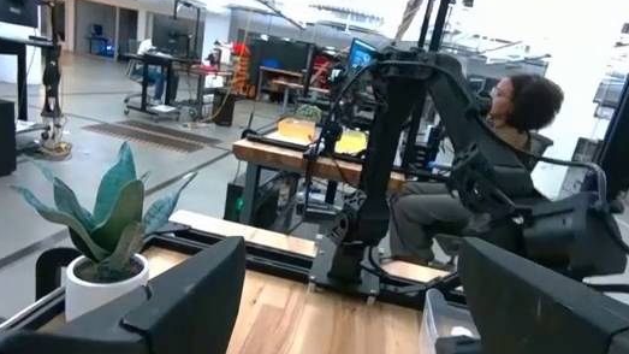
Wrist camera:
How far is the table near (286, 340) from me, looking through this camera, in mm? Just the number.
559

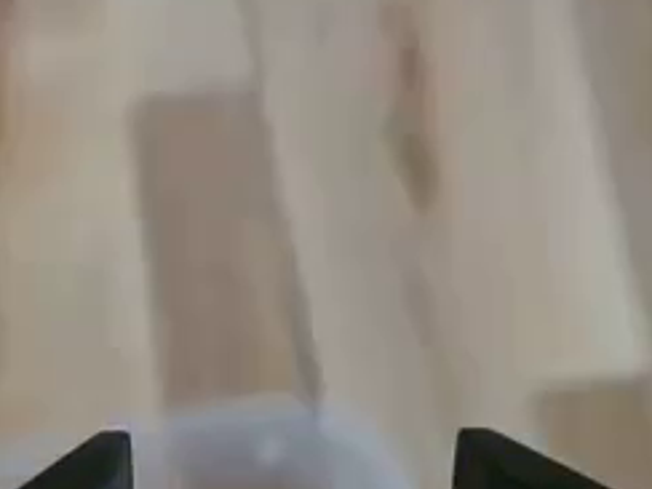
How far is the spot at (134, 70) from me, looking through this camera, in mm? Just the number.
262

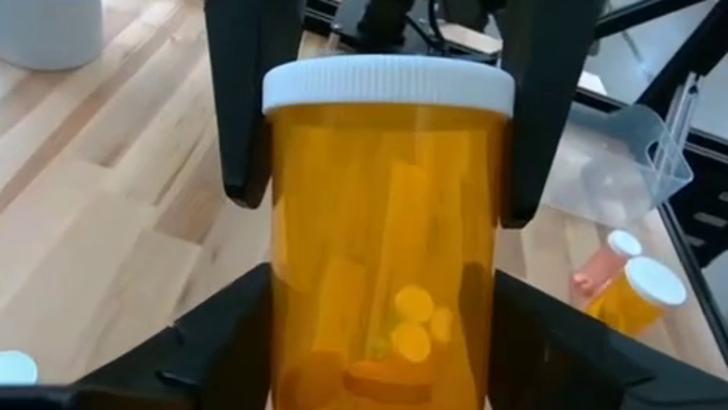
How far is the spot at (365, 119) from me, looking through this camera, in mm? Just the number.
77

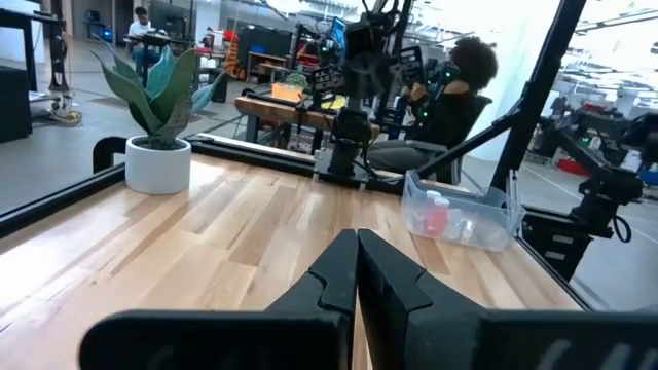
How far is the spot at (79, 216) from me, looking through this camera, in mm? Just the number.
444

